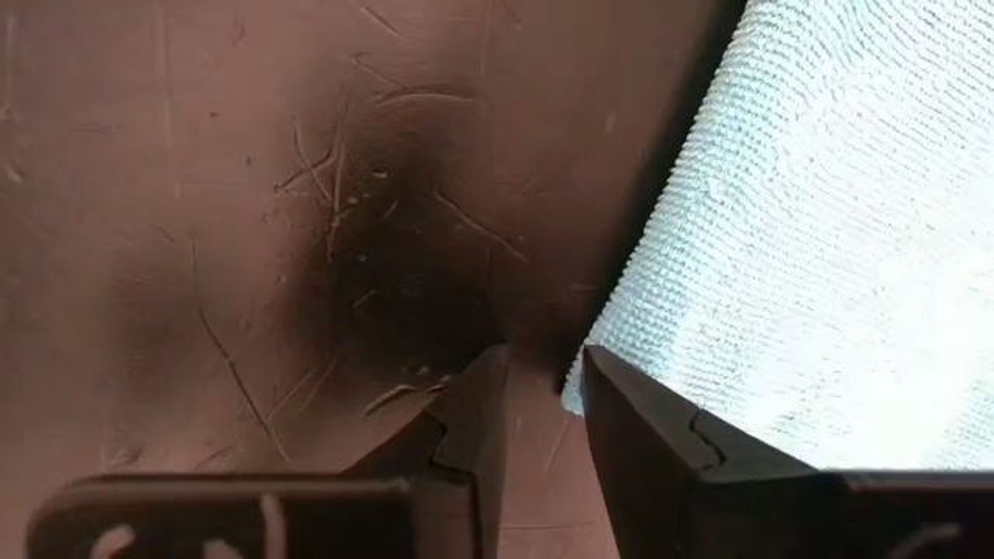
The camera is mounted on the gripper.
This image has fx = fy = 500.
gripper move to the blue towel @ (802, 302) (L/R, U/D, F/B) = Right by 58mm; up by 13mm; forward by 9mm.
